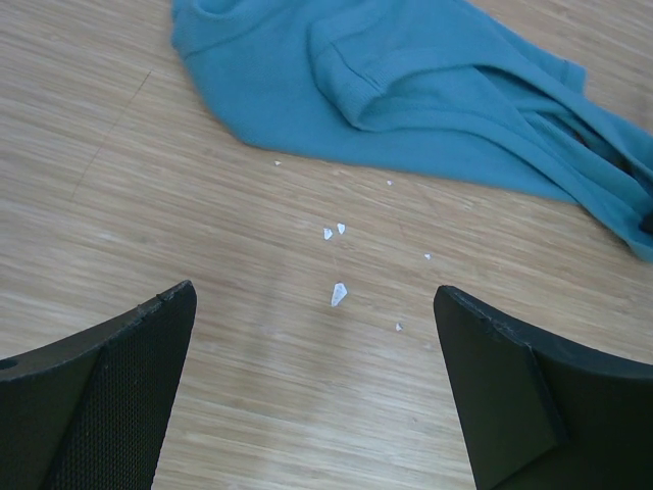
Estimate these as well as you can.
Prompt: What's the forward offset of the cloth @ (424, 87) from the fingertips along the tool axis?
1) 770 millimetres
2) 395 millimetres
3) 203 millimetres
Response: 3

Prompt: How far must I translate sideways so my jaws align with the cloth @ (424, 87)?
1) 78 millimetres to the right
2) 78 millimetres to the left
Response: 1

